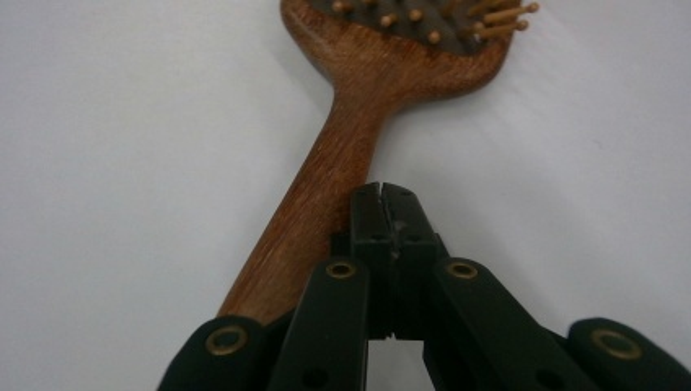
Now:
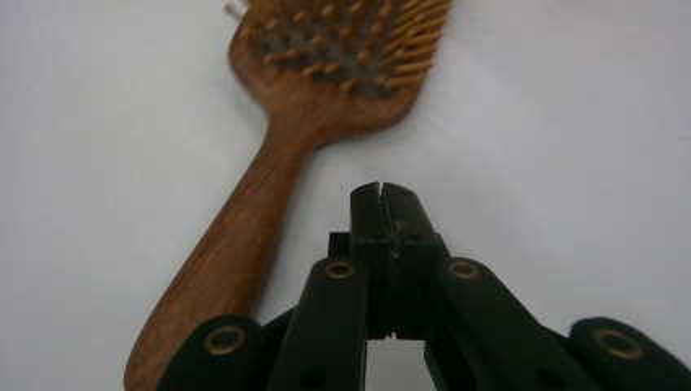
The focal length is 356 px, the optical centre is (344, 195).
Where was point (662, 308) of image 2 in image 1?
out of view
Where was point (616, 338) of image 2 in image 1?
on the gripper
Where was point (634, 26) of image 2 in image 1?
out of view
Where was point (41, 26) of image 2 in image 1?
out of view
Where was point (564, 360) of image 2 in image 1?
on the gripper
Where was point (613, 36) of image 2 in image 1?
out of view
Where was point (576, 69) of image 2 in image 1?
out of view
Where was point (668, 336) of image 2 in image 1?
out of view
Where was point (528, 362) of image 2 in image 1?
on the gripper
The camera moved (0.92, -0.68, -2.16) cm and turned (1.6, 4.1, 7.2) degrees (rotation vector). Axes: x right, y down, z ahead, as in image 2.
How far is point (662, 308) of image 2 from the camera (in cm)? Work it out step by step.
Match in image 1: out of view, so can't triangulate
Estimated depth ≈ 13.9 cm
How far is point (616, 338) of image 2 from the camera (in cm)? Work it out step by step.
Match in image 1: it moves with the camera, so can't triangulate
Estimated depth ≈ 5.6 cm
